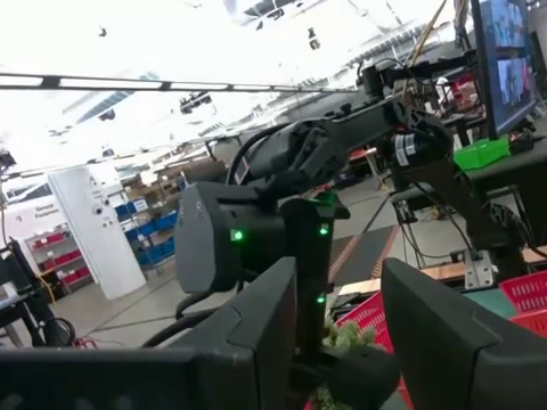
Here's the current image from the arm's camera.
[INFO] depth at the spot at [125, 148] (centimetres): 507
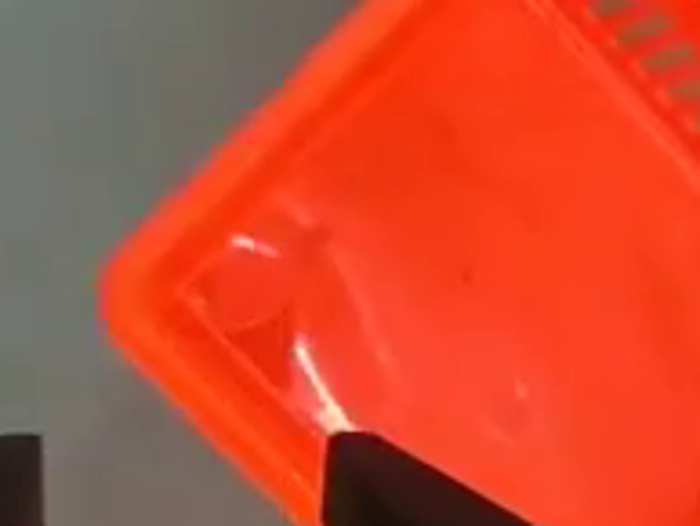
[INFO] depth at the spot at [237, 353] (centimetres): 21
